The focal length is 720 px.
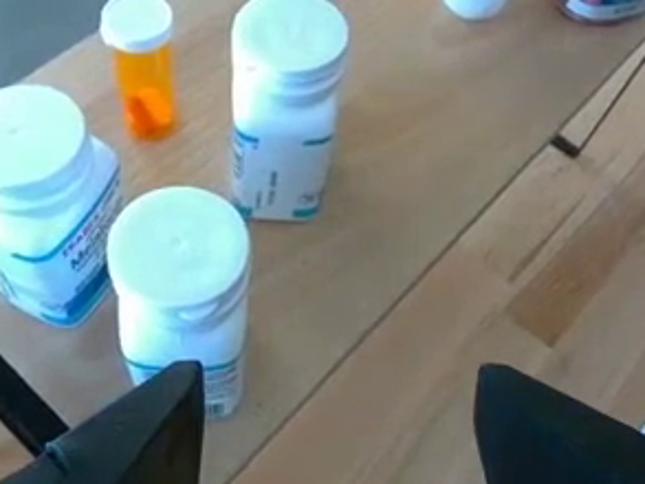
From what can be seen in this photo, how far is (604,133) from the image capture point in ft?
1.804

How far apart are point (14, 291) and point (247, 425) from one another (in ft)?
0.322

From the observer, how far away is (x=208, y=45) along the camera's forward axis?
348 mm

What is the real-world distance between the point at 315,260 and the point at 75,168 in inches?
4.37

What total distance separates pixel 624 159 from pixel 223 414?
40.5 centimetres

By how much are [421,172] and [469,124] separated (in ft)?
0.127

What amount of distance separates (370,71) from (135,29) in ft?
0.408

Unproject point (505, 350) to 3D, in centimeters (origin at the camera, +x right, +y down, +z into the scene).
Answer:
(11.3, 6.8, 44.6)

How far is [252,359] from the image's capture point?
0.878ft

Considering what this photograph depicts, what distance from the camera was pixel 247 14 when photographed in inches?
9.62

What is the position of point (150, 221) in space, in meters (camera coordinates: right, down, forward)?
(-0.049, -0.006, 0.201)

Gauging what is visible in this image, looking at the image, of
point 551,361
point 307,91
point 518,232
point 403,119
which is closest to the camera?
point 307,91

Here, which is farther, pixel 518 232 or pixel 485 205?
pixel 518 232

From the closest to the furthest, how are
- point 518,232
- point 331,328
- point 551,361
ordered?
point 331,328, point 551,361, point 518,232

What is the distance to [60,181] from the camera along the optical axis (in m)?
0.211

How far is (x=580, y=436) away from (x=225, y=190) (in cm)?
24.0

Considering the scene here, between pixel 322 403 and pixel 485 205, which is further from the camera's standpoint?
pixel 322 403

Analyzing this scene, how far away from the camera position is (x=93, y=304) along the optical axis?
0.878 feet

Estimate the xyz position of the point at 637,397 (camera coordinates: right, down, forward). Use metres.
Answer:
(0.192, 0.095, 0.439)

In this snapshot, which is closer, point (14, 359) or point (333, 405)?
point (14, 359)

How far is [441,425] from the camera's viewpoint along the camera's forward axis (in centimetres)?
41.6

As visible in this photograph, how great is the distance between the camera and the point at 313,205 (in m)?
0.294

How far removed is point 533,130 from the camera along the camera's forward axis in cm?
34.2
